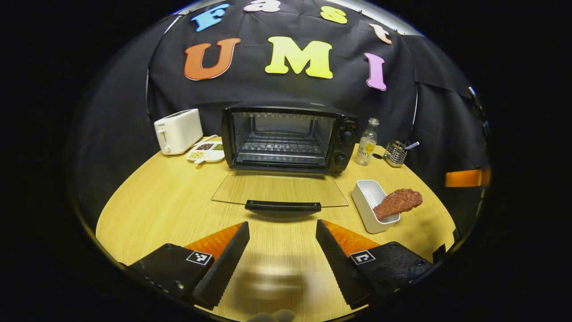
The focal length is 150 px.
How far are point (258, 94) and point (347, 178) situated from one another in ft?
1.84

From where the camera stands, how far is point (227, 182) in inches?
13.68

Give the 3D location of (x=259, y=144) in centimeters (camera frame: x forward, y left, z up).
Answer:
(44.8, 8.0, 7.2)

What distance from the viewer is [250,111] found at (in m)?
0.30

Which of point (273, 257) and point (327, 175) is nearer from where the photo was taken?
point (273, 257)

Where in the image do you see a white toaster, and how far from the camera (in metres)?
(178, 131), 0.396 metres

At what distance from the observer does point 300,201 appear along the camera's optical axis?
307 mm

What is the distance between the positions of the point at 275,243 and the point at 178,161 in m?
0.44

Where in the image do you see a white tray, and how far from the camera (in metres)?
(368, 203), 0.239 metres

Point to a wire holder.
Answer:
(395, 153)

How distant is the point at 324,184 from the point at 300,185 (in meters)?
0.06

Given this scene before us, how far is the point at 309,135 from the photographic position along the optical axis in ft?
1.72

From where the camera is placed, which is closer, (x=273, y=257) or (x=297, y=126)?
(x=273, y=257)

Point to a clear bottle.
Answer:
[367, 142]

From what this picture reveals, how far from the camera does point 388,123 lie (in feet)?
2.31

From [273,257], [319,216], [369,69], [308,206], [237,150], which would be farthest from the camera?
[369,69]

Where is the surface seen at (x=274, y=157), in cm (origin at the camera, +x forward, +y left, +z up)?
(39.5, 2.9, 2.2)

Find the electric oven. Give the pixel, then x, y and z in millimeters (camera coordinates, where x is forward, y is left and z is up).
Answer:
(288,139), at (496, -12, 98)

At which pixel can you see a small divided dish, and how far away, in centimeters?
(205, 152), 45.1 centimeters

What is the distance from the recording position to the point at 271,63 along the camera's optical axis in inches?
20.41

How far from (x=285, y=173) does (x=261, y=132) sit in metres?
0.25

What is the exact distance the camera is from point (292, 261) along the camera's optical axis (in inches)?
7.05

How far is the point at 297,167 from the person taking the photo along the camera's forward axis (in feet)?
1.25
